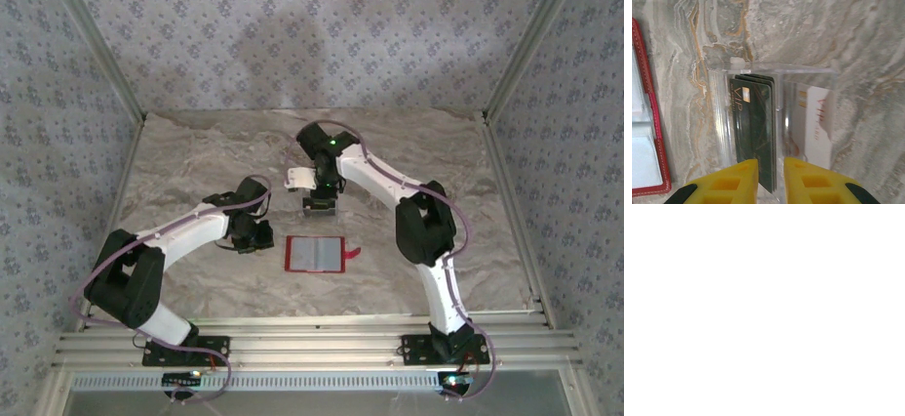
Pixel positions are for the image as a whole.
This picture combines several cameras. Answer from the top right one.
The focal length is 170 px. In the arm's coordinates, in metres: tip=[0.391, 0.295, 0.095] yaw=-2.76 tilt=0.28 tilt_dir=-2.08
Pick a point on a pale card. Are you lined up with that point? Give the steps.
Pale card: at (813, 123)
Going straight down, the gripper lands at: (762, 142)
Error right in the picture ≈ 0.035 m
Error up in the picture ≈ 0.014 m
Picture right, in the arm's axes = (cos(yaw), sin(yaw)) = (cos(-2.76), sin(-2.76)) = (-0.928, -0.372)
Picture up, in the arm's axes = (-sin(yaw), cos(yaw)) = (0.372, -0.928)
Move = error right × picture right + error up × picture up = 0.035 × (-0.928, -0.372) + 0.014 × (0.372, -0.928) = (-0.027, -0.026) m
Goal = tip + move = (0.391, 0.295) + (-0.027, -0.026) = (0.364, 0.269) m
Length of the move = √((-0.027)² + (-0.026)²) = 0.037 m
Lined up (within 0.02 m)? 0.037 ≥ 0.02, so no
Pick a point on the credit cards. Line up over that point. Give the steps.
Credit cards: at (753, 128)
Going straight down, the gripper lands at: (762, 142)
Error right in the picture ≈ -0.004 m
Error up in the picture ≈ 0.006 m
Picture right, in the arm's axes = (cos(yaw), sin(yaw)) = (cos(-2.76), sin(-2.76)) = (-0.928, -0.372)
Picture up, in the arm's axes = (-sin(yaw), cos(yaw)) = (0.372, -0.928)
Move = error right × picture right + error up × picture up = -0.004 × (-0.928, -0.372) + 0.006 × (0.372, -0.928) = (0.006, -0.004) m
Goal = tip + move = (0.391, 0.295) + (0.006, -0.004) = (0.397, 0.291) m
Length of the move = √(0.006² + (-0.004)²) = 0.007 m
Lined up before moving (within 0.02 m)? 0.007 < 0.02, so yes
